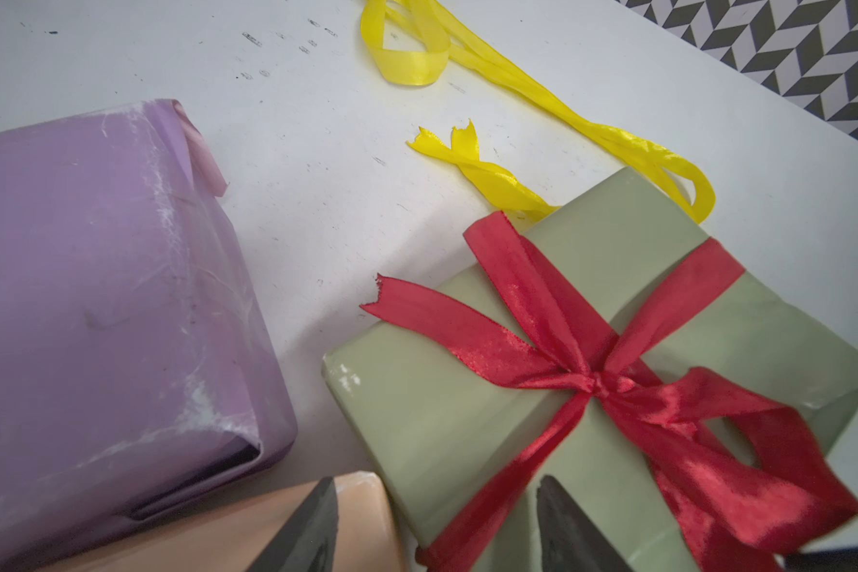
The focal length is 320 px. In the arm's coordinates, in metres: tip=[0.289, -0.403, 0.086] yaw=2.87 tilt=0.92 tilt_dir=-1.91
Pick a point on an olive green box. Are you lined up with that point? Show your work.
Olive green box: pixel (431, 409)
Spot straight below the gripper: (413, 479)
Offset right in the picture ≈ 0.006 m
Offset up in the picture ≈ 0.020 m
Picture right, in the arm's axes = (cos(yaw), sin(yaw)) = (cos(2.87), sin(2.87)) = (-0.963, 0.268)
Picture up, in the arm's axes = (-sin(yaw), cos(yaw)) = (-0.268, -0.963)
Move = offset right × picture right + offset up × picture up = 0.006 × (-0.963, 0.268) + 0.020 × (-0.268, -0.963) = (-0.011, -0.018) m
New position = tip + move = (0.289, -0.403) + (-0.011, -0.018) = (0.278, -0.421) m
Distance to move = √((-0.011)² + (-0.018)²) = 0.021 m
Lined up (within 0.02 m)? 0.021 ≥ 0.02, so no
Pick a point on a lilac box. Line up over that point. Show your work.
Lilac box: pixel (79, 293)
Spot straight below the gripper: (413, 479)
Offset right in the picture ≈ -0.107 m
Offset up in the picture ≈ 0.050 m
Picture right, in the arm's axes = (cos(yaw), sin(yaw)) = (cos(2.87), sin(2.87)) = (-0.963, 0.268)
Picture up, in the arm's axes = (-sin(yaw), cos(yaw)) = (-0.268, -0.963)
Move = offset right × picture right + offset up × picture up = -0.107 × (-0.963, 0.268) + 0.050 × (-0.268, -0.963) = (0.090, -0.077) m
New position = tip + move = (0.289, -0.403) + (0.090, -0.077) = (0.379, -0.480) m
Distance to move = √(0.090² + (-0.077)²) = 0.118 m
Already lined up (within 0.02 m)? 0.118 ≥ 0.02, so no
